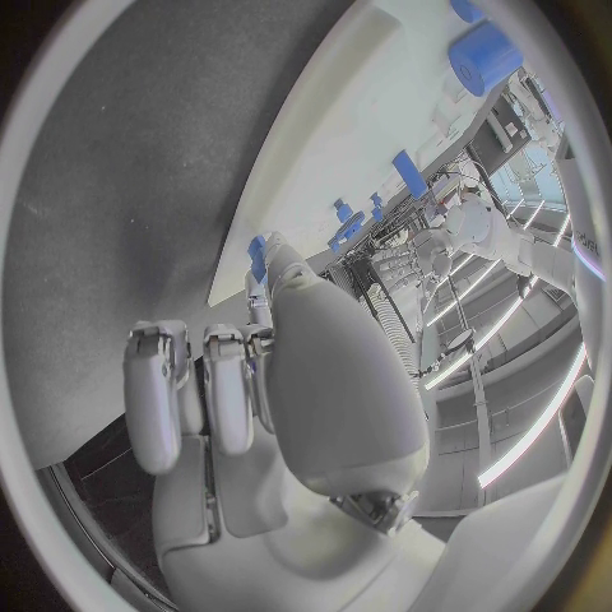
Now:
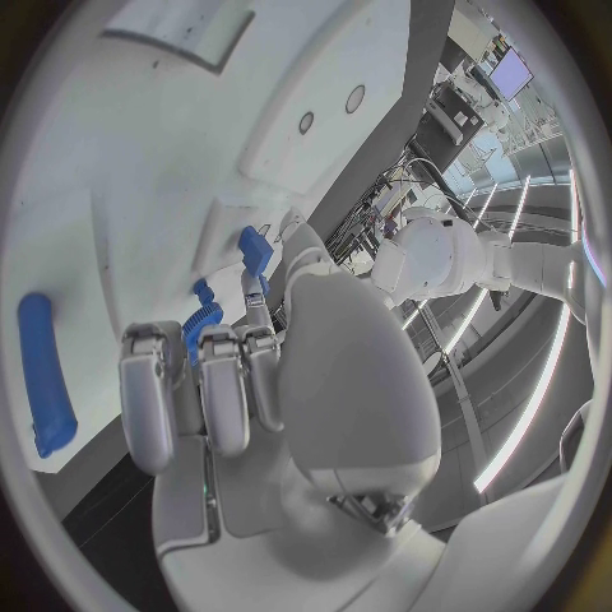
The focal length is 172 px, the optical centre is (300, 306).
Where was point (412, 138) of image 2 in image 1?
[469, 143]
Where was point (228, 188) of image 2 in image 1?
[411, 156]
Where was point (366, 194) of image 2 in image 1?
[430, 177]
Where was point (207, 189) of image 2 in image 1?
[409, 154]
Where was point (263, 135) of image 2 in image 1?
[429, 144]
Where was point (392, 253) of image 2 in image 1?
[457, 212]
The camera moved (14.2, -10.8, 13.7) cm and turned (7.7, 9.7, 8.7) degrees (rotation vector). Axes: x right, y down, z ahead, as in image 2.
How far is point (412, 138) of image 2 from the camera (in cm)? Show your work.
Match in image 1: (469, 143)
Lens distortion: too large to triangulate
Estimated depth: about 33.9 cm
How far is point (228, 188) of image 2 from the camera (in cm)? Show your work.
Match in image 1: (411, 156)
Lens distortion: too large to triangulate
Estimated depth: about 8.9 cm
